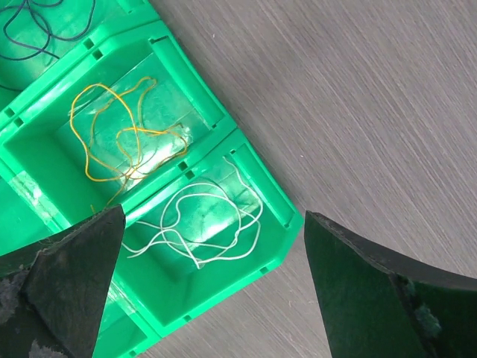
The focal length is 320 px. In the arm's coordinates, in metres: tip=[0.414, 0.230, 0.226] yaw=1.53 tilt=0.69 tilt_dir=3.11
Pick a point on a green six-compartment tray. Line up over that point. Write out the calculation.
Green six-compartment tray: at (20, 159)
Where the gripper would land: (216, 159)
Gap right in the picture ≈ -0.171 m
Gap up in the picture ≈ 0.007 m
Picture right, in the arm's axes = (cos(yaw), sin(yaw)) = (cos(1.53), sin(1.53)) = (0.041, 0.999)
Picture up, in the arm's axes = (-sin(yaw), cos(yaw)) = (-0.999, 0.041)
Move = gap right × picture right + gap up × picture up = -0.171 × (0.041, 0.999) + 0.007 × (-0.999, 0.041) = (-0.014, -0.171) m
Goal = tip + move = (0.414, 0.230) + (-0.014, -0.171) = (0.400, 0.059) m
Distance to move = √((-0.014)² + (-0.171)²) = 0.172 m
Lined up to begin with (within 0.02 m)? 0.172 ≥ 0.02, so no
